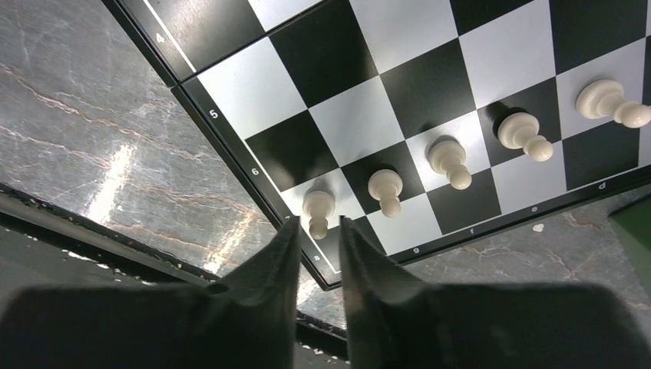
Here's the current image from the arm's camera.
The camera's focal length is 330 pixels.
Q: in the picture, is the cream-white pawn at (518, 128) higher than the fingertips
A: yes
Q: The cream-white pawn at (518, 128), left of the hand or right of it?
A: right
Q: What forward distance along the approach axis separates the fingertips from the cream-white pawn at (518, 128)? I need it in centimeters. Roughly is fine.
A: 2
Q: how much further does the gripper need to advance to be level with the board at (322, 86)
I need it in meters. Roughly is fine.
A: 0.03
